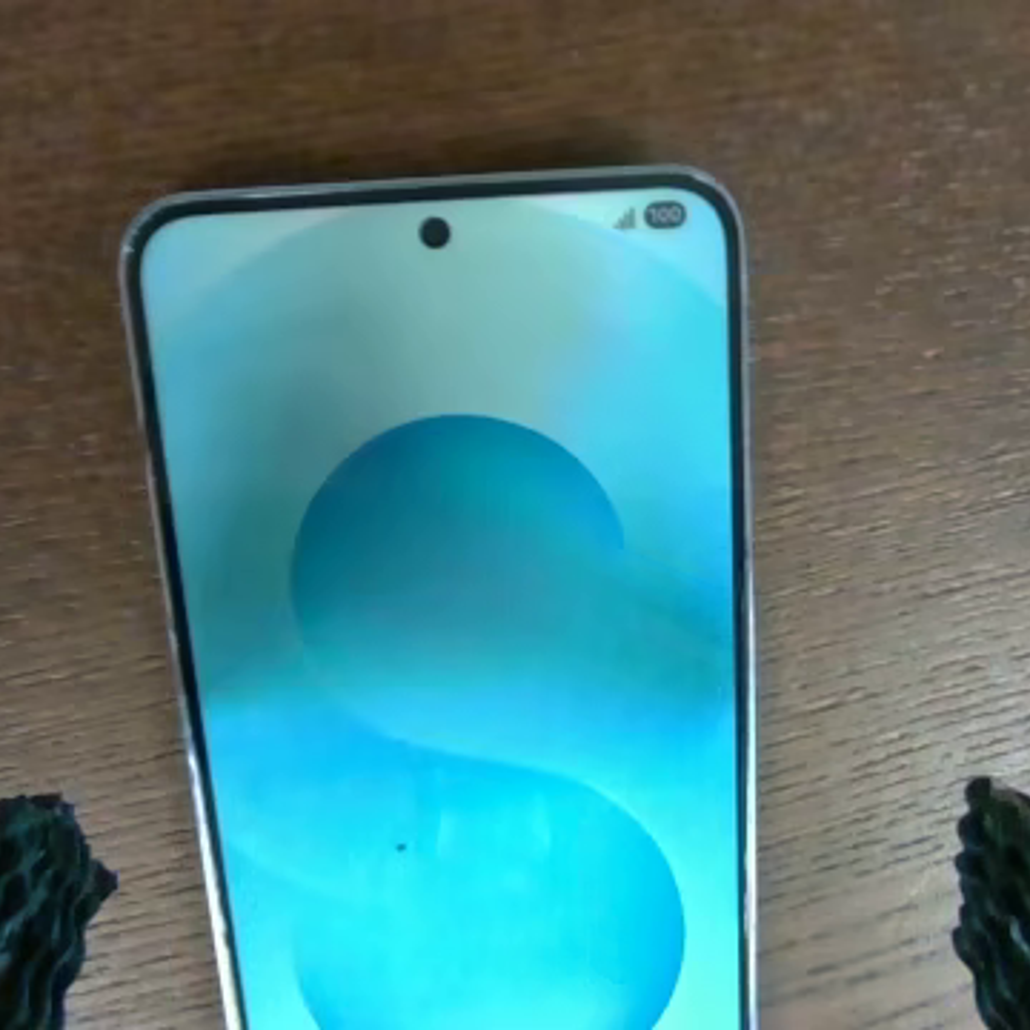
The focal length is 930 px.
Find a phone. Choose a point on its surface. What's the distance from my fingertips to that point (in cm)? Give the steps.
Where the fingertips would meet: at (525, 845), depth ~ 9.5 cm
Phone: at (439, 353), depth ~ 10.8 cm
Forward = object depth - fingertip depth = 10.8 - 9.5 = 1.3 cm
Right of the fingertips ~ -1.0 cm
Down from the fingertips ~ -5.3 cm
Distance = sqrt(forward**2 + right**2 + down**2) = sqrt(1.3**2 + (-1.0)**2 + (-5.3)**2) = 5.5 cm
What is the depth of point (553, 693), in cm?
11.7
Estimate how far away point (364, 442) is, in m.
0.109
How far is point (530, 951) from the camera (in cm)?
12.3
